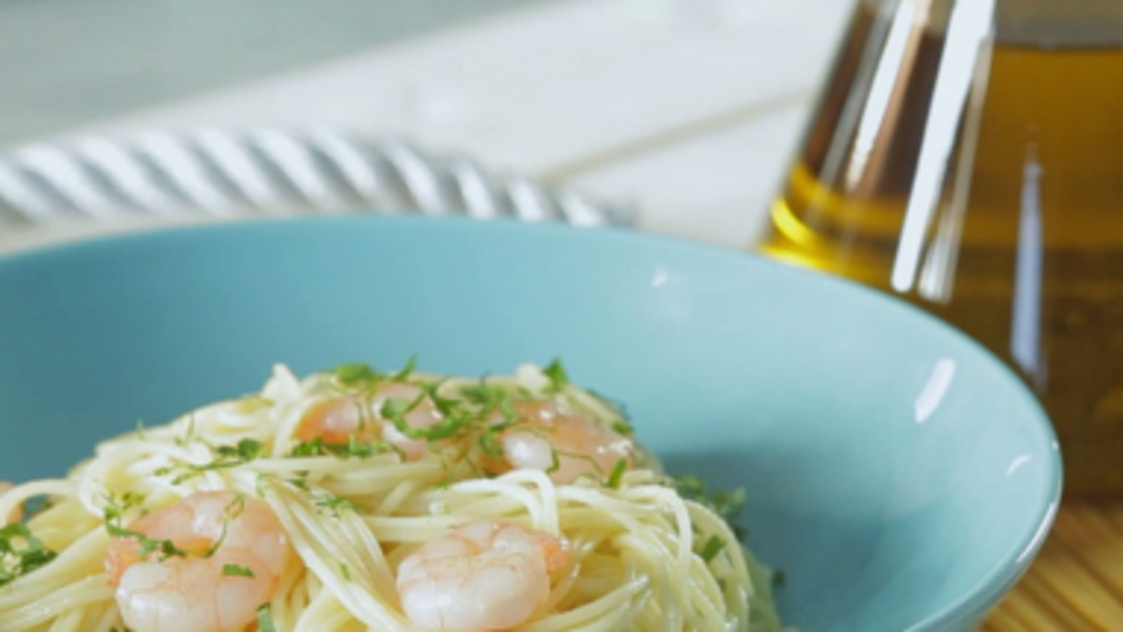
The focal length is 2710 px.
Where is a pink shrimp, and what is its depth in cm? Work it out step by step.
Position in the image: (201, 571)
Edges: (119, 604), (283, 530)
Span in the image = sqrt((283 - 119)**2 + (604 - 530)**2) = 180 px
Physical span ~ 3.0 cm
Distance = focal length * physical span / span in the image = 2710 * 3.0 / 180 = 45.2 cm
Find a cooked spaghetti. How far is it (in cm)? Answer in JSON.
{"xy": [348, 574], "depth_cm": 45.7}
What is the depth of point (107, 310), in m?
0.53
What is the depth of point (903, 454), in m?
0.50
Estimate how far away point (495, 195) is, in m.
0.65
